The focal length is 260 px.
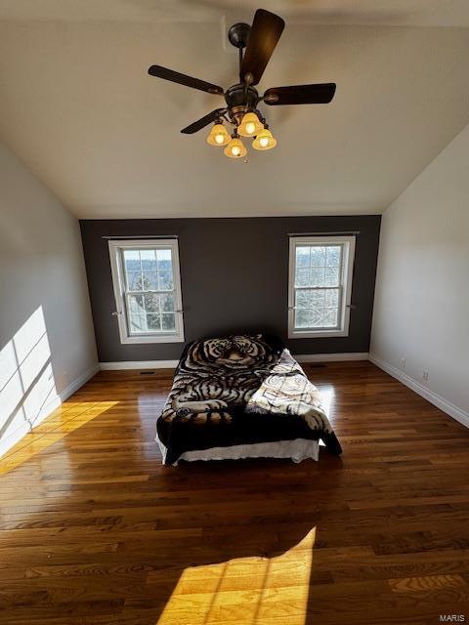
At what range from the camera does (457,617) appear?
1.22 m

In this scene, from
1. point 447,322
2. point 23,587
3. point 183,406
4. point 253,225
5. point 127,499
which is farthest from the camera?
point 253,225

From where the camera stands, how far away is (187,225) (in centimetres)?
377

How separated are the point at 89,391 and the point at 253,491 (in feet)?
8.56

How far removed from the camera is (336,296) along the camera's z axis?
416 cm

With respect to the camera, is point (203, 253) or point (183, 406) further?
point (203, 253)

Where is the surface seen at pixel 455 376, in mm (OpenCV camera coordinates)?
(2275, 658, 2703)

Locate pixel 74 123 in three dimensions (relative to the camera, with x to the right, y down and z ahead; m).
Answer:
(-1.43, -1.69, 2.35)

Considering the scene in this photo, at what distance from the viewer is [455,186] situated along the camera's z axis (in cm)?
267

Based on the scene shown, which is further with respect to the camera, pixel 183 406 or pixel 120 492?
pixel 183 406

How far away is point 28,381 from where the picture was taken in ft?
8.91

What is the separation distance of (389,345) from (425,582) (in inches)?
113

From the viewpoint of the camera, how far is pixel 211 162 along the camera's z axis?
2846 millimetres

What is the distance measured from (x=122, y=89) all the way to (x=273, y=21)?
4.84 feet

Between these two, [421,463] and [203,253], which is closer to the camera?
[421,463]

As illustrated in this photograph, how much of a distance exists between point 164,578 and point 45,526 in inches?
35.4

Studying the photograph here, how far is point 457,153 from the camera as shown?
2.62m

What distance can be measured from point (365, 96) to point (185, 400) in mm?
3080

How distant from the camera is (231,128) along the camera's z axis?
2.52 meters

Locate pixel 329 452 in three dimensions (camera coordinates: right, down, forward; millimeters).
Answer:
(822, 1209, 2268)

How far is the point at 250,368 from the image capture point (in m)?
3.13

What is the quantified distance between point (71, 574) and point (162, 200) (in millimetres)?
3471

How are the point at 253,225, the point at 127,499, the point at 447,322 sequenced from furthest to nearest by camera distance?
the point at 253,225, the point at 447,322, the point at 127,499
